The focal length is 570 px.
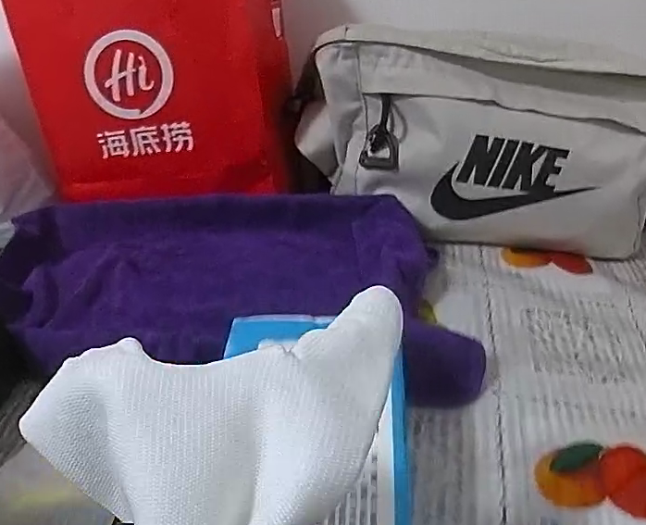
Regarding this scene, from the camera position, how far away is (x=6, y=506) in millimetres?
225

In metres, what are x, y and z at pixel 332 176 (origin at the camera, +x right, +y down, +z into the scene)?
(0.011, -0.082, 0.538)

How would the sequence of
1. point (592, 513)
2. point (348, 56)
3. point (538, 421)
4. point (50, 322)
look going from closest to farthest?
point (592, 513)
point (538, 421)
point (50, 322)
point (348, 56)

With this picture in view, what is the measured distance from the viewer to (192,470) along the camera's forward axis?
9.9 centimetres

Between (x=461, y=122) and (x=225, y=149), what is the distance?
0.204 metres

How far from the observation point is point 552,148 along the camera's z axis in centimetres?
44.2

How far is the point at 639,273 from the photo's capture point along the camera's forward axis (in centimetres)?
46.6

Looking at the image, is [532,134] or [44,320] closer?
[44,320]

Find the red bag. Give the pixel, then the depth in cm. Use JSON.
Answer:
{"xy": [155, 68], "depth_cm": 46.6}

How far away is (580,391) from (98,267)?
38.2 cm

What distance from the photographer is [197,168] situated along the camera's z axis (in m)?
0.508

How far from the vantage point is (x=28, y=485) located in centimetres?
23.6

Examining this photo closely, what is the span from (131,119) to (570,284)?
402 millimetres

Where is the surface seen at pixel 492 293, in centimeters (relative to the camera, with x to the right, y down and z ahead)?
(13.1, 1.8, 42.6)

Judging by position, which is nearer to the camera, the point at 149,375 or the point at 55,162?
the point at 149,375

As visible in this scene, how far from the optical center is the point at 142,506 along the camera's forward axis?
0.096 metres

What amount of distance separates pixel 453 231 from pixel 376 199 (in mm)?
72

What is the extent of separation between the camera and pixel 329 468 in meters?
0.099
